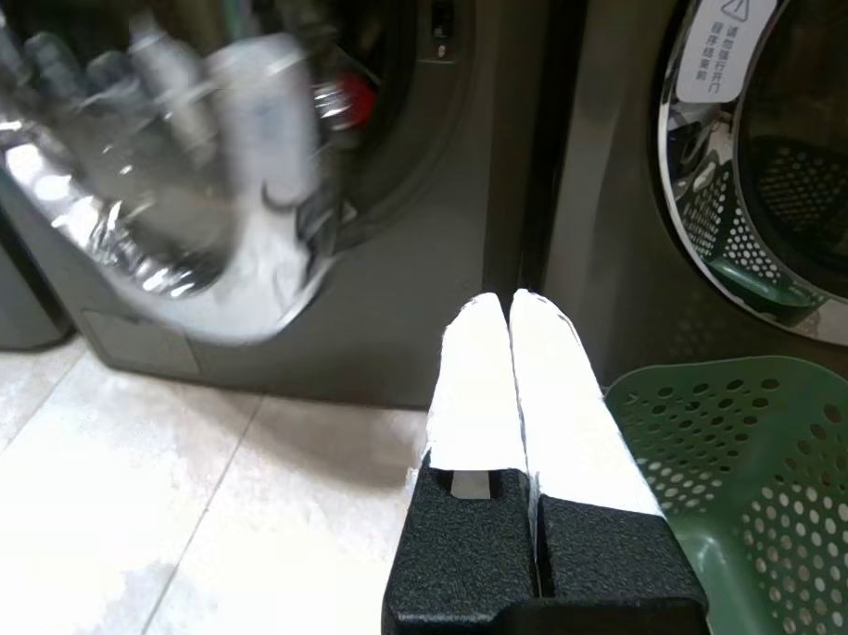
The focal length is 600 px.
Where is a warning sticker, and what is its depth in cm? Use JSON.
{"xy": [728, 26], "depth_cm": 45.5}
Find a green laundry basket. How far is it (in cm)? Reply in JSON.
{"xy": [774, 461], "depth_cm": 70.3}
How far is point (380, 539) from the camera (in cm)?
81.2
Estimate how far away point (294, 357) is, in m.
0.883
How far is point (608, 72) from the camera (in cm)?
51.6
